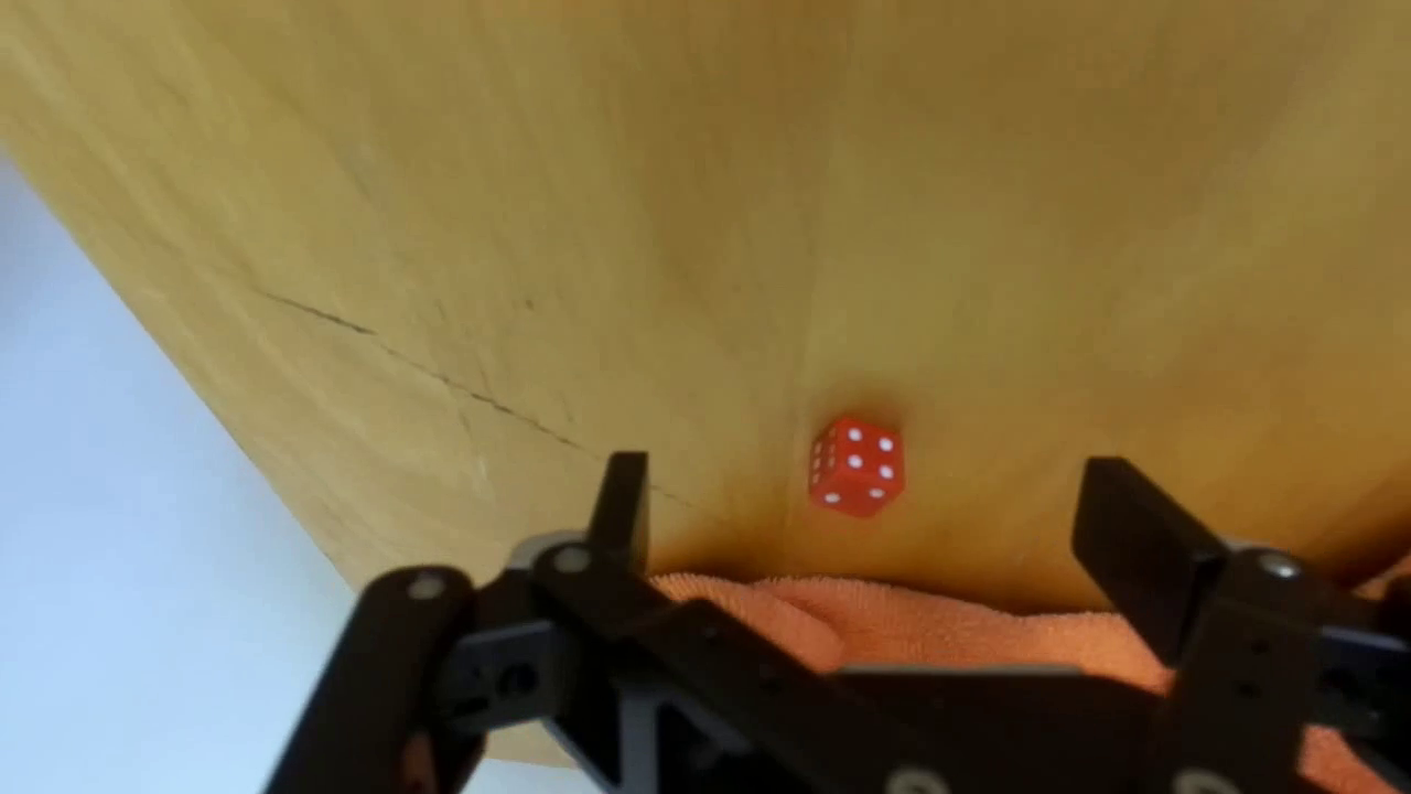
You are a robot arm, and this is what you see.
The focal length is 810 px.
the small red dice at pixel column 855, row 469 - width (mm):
21
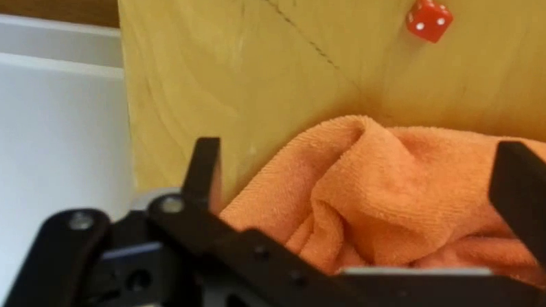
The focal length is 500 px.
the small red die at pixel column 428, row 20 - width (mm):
19
